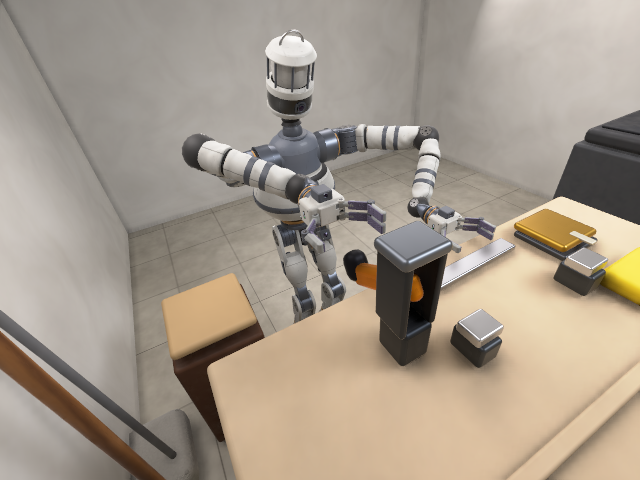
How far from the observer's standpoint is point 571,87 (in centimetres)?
230.5

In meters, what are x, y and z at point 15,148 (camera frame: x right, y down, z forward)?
(-1.261, -0.379, 1.310)

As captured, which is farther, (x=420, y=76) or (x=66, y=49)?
(x=420, y=76)

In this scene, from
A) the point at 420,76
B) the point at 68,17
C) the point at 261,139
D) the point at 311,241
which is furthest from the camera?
the point at 420,76

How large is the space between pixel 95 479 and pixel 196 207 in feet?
7.761

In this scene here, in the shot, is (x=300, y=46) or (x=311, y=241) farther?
(x=300, y=46)

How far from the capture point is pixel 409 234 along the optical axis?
512 millimetres

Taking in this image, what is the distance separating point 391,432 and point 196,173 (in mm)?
2810

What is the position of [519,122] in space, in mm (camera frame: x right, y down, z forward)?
(1714, -1009, 2717)

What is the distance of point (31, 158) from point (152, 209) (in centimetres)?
144.2

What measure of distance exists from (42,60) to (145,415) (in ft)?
7.541

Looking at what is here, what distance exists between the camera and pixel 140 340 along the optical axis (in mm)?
1876

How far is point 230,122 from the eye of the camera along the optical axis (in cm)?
280.5

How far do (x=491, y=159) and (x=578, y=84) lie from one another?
893 millimetres

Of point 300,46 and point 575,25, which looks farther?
point 575,25

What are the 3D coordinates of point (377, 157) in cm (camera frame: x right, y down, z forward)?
(68.5, -98.3, 376.8)

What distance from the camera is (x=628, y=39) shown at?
6.439ft

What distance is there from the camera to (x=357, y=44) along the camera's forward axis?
3.007 m

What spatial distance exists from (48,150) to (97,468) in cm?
156.2

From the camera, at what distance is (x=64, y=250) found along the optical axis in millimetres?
1397

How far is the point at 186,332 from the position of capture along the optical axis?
1.090 metres

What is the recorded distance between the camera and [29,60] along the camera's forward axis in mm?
1961

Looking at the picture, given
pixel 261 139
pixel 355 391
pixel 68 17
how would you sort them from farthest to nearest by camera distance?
pixel 261 139
pixel 68 17
pixel 355 391
